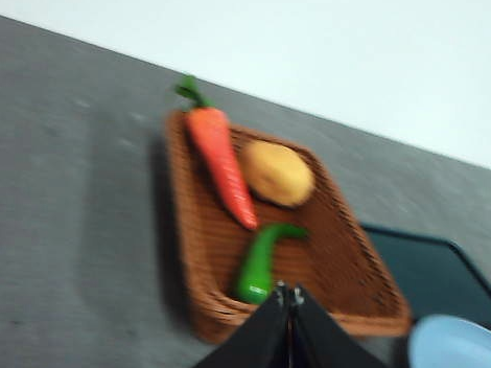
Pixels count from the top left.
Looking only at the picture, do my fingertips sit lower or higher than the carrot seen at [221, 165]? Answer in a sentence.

In the picture, the fingertips appear lower than the carrot seen at [221, 165].

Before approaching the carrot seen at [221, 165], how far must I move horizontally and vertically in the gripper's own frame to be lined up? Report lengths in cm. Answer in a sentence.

To center the carrot seen at [221, 165] on the tool axis, the gripper moves 6.8 cm to the left and 5.8 cm down.

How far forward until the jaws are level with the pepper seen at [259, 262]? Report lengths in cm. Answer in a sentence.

Looking down the gripper's axis, the fingertips are behind the pepper seen at [259, 262] by 24.0 cm.

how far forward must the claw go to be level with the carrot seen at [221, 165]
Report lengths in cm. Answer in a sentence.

The remaining forward travel before the fingers are even with the carrot seen at [221, 165] is 34.3 cm.

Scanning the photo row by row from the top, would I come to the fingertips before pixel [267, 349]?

Yes.

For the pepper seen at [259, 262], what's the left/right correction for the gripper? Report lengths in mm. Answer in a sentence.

Measured left/right from the fingertips, the pepper seen at [259, 262] sits 25 mm to the left.

